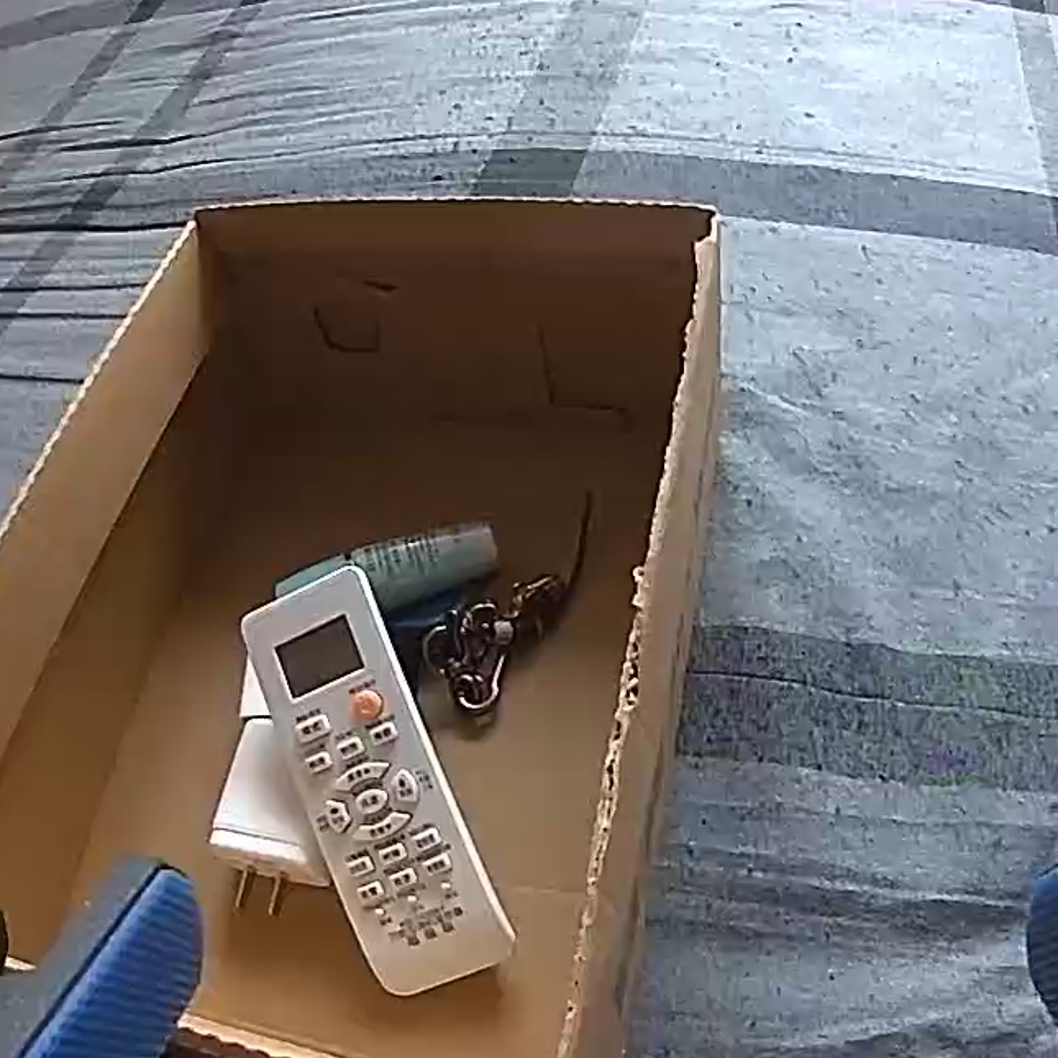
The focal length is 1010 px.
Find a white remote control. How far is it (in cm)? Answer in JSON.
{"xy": [425, 912], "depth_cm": 29.6}
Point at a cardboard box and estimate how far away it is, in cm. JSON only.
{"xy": [315, 379], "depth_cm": 43.7}
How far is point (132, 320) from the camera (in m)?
0.337
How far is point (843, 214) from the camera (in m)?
0.505
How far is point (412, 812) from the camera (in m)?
0.301
